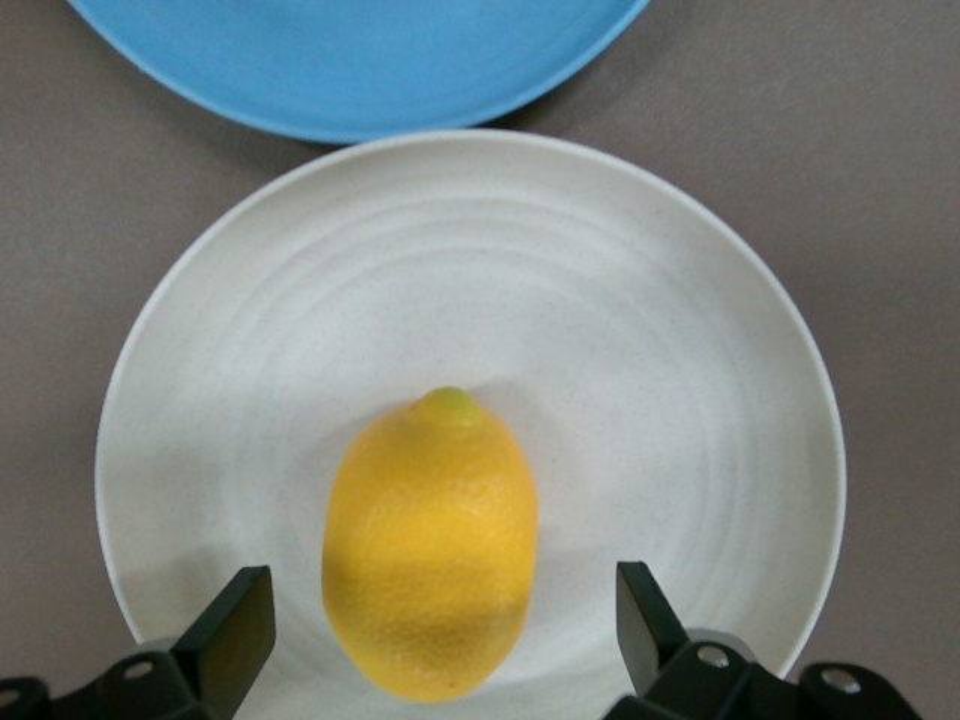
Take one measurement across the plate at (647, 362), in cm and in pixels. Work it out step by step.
Actual span: about 20.9 cm
Edge pixels: (101, 425), (840, 425)
Span in pixels = 840 - 101 = 739 px
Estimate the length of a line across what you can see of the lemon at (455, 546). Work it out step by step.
Actual span: about 5.9 cm
Edge pixels: (324, 539), (535, 551)
Span in pixels = sqrt((535 - 324)^2 + (551 - 539)^2) = 211 px
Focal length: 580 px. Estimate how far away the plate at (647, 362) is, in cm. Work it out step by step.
Distance from the camera = focal length * actual span / span in pixels = 580 * 20.9 / 739 = 16.4 cm
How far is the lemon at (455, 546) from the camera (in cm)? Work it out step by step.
Distance from the camera = focal length * actual span / span in pixels = 580 * 5.9 / 211 = 16.2 cm
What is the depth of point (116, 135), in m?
0.180
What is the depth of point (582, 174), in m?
0.155
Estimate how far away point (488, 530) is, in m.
0.152
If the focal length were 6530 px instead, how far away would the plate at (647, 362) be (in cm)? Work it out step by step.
Distance from the camera = focal length * actual span / span in pixels = 6530 * 20.9 / 739 = 184.7 cm
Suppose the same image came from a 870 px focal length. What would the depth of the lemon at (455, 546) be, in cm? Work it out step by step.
Distance from the camera = focal length * actual span / span in pixels = 870 * 5.9 / 211 = 24.3 cm
